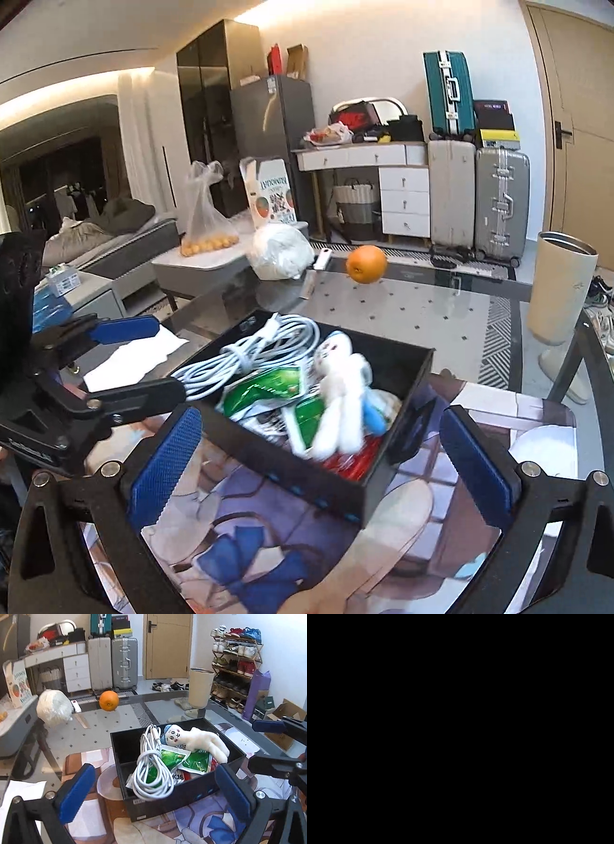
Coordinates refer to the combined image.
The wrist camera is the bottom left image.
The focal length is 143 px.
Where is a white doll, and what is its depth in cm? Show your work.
Location: (198, 740)
Edges: (193, 752), (200, 730)
Size in pixels = √((200 − 193)² + (752 − 730)²) = 23 px
True size ≈ 3.5 cm
Depth = focal length × true size / size in pixels = 143 × 3.5 / 23 = 21.8 cm
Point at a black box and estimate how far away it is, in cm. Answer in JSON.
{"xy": [179, 800], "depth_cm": 15.9}
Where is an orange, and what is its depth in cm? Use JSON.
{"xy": [109, 701], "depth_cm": 40.6}
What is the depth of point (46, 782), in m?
0.190
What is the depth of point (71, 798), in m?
0.065
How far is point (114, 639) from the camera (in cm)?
153.2
